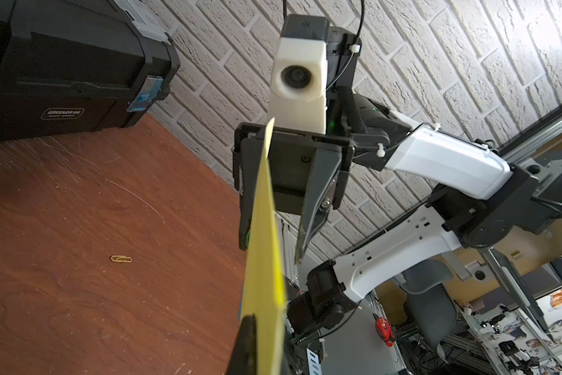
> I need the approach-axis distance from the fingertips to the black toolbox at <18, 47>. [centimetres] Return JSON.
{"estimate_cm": 21.5}
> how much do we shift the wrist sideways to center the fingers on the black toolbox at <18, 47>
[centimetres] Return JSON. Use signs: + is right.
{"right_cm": -22.4}
